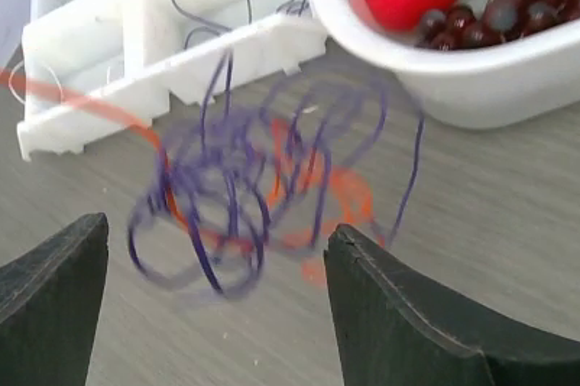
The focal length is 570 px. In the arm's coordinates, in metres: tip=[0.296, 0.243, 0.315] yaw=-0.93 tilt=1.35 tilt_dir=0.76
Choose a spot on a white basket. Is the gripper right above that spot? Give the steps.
White basket: pixel (488, 88)
Going straight down, the gripper lands at: (422, 358)
Offset right in the picture ≈ 0.075 m
Offset up in the picture ≈ 0.132 m
Picture right, in the arm's axes = (cos(yaw), sin(yaw)) = (cos(-0.93), sin(-0.93)) = (0.598, -0.802)
Picture up, in the arm's axes = (-sin(yaw), cos(yaw)) = (0.802, 0.598)
Move = offset right × picture right + offset up × picture up = 0.075 × (0.598, -0.802) + 0.132 × (0.802, 0.598) = (0.151, 0.019) m
Target = tip + move = (0.296, 0.243) + (0.151, 0.019) = (0.447, 0.262) m
Distance to move = √(0.151² + 0.019²) = 0.152 m
Lined up (within 0.02 m)? 0.152 ≥ 0.02, so no
